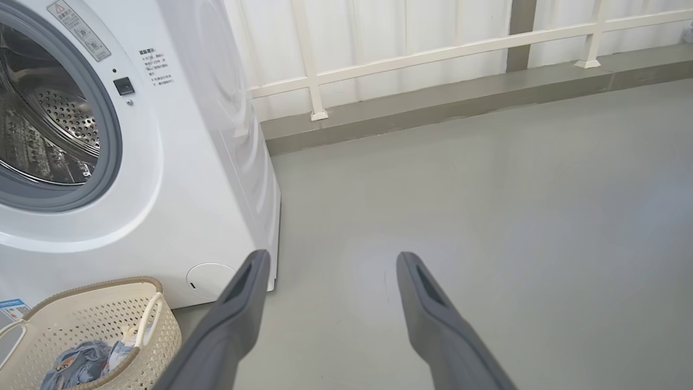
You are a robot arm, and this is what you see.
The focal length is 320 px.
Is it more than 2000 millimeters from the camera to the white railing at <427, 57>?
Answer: Nope
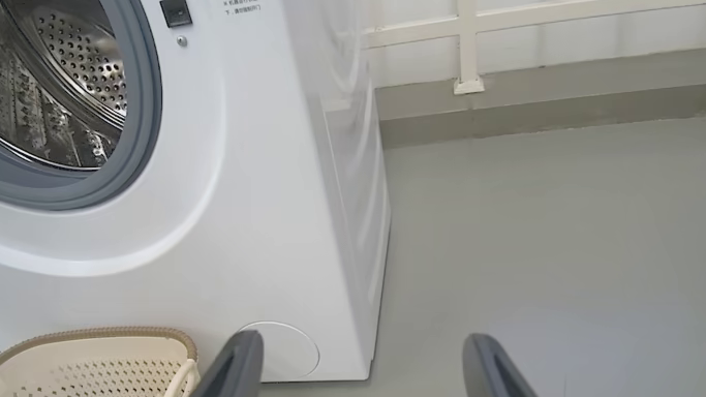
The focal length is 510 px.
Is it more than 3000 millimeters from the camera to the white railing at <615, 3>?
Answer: Nope
